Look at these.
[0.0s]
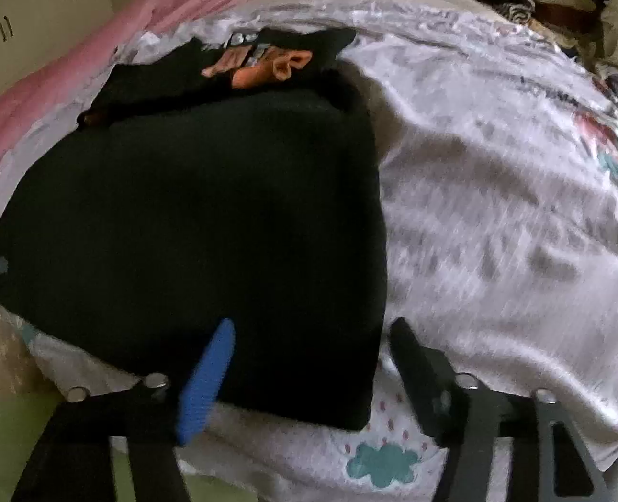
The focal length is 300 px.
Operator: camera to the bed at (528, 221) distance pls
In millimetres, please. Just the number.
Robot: 135
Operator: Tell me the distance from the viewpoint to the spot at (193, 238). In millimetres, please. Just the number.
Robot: 153
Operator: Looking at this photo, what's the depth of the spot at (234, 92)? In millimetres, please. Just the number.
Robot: 242
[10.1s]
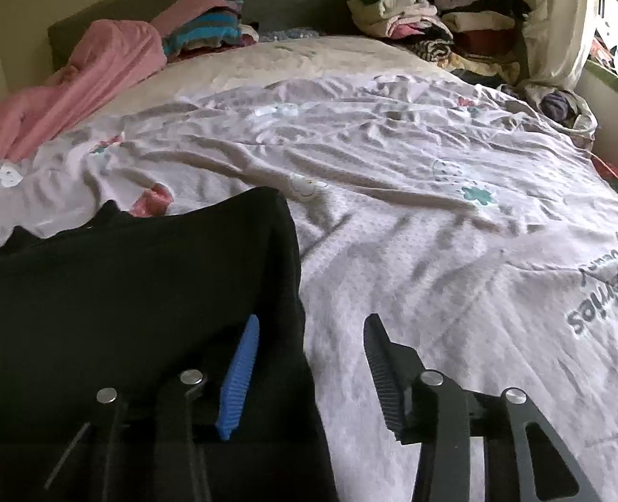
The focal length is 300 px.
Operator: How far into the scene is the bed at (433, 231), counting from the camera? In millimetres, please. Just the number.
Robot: 191
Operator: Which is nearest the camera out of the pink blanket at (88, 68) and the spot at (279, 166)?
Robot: spot at (279, 166)
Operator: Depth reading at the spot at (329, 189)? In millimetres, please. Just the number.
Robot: 219
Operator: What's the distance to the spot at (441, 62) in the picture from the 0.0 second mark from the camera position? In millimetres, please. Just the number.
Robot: 274
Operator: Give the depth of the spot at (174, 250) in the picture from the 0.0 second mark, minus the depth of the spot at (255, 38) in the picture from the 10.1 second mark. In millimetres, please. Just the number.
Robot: -1066
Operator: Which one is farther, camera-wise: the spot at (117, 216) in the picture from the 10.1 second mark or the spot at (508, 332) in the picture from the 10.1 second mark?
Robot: spot at (117, 216) in the picture from the 10.1 second mark
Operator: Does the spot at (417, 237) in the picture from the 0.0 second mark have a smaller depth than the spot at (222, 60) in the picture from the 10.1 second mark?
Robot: Yes
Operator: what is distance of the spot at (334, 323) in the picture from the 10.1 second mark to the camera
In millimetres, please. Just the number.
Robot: 150
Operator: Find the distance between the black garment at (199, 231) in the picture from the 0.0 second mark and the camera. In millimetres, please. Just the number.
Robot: 154
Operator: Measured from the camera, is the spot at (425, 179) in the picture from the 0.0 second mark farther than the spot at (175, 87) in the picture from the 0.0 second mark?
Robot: No
